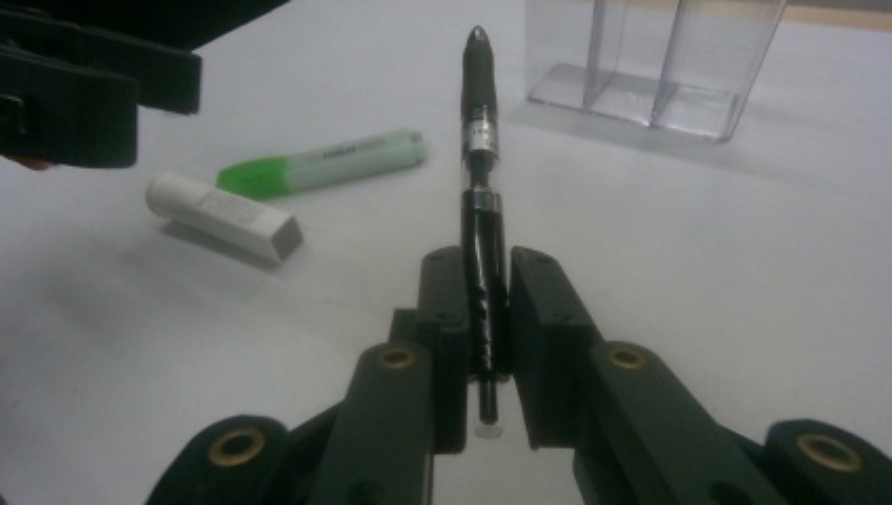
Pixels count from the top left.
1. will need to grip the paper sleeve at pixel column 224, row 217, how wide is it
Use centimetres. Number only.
2.2
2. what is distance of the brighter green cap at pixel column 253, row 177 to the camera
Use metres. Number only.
0.258
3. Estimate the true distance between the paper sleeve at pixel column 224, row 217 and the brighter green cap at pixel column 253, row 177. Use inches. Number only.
1.6
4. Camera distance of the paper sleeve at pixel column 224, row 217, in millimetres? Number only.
225
